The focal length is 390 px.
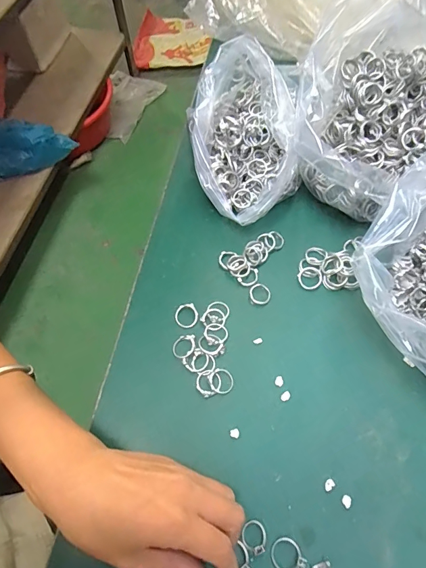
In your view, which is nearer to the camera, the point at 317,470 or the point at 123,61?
the point at 317,470

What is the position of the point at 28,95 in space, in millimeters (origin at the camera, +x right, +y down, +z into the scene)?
(-634, -648, 1324)

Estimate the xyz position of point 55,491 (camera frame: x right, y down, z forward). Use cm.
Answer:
(-9.6, 12.6, 23.4)

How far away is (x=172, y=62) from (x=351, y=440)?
172.1 cm

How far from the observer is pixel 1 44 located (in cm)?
119.0

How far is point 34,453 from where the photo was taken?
0.25 m

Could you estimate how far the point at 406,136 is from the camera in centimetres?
36.9

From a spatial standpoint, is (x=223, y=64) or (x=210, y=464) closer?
(x=210, y=464)

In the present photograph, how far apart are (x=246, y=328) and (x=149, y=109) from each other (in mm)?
1383

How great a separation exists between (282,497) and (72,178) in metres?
1.37

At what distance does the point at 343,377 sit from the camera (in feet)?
1.12

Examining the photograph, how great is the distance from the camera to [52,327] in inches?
44.25

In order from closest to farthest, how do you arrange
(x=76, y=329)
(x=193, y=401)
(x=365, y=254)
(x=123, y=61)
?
(x=365, y=254) → (x=193, y=401) → (x=76, y=329) → (x=123, y=61)

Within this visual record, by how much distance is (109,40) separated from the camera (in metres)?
1.38

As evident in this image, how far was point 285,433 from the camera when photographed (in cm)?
31.8

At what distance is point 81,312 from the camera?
1142mm

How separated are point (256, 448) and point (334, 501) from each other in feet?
0.22

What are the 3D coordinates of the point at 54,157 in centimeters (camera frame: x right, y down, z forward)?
(-45.9, -36.7, 111.9)

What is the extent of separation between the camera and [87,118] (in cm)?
126.4

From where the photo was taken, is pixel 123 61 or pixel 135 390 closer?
pixel 135 390

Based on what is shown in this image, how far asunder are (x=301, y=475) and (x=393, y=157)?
0.966 ft

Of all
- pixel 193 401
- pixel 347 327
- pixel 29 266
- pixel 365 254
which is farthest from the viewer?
pixel 29 266

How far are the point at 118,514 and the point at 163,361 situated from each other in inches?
5.51
